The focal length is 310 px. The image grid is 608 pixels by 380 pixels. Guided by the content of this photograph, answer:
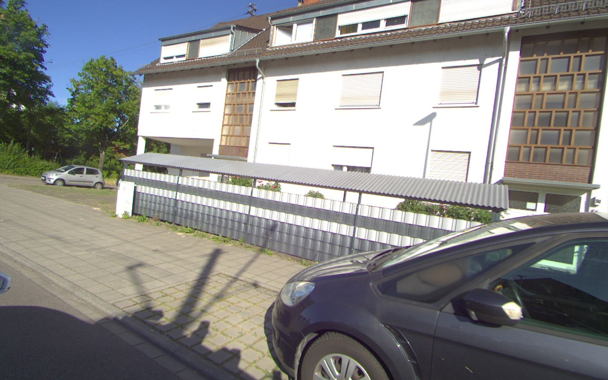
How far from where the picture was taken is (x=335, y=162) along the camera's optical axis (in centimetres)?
1255

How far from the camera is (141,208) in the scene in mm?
8877

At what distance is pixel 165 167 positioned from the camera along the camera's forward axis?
335 inches

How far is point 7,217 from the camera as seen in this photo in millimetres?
7733

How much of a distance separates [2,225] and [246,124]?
9.75m

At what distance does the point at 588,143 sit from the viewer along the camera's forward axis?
9.00 m

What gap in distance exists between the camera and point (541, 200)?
9.10 meters

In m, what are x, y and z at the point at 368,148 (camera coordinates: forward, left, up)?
(11.88, -2.39, 1.83)

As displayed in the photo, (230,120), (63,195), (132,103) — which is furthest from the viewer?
(132,103)

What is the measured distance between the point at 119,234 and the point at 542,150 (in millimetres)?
11567

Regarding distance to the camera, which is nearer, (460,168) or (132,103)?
(460,168)

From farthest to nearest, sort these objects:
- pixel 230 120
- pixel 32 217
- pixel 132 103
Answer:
pixel 132 103 > pixel 230 120 > pixel 32 217

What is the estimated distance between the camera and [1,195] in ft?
35.9

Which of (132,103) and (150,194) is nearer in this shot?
(150,194)

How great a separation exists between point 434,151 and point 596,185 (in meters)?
4.21

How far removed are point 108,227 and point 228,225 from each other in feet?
10.2

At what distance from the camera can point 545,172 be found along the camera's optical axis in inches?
357

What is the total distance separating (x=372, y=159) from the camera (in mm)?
11731

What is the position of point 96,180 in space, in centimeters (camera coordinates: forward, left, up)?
(2241, 1499, 126)

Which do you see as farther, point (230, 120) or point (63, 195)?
point (230, 120)

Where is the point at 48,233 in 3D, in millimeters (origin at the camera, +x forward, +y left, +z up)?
(6590, 5412, -713)

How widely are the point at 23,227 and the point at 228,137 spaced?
9.66m

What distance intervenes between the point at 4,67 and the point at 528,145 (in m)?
30.6
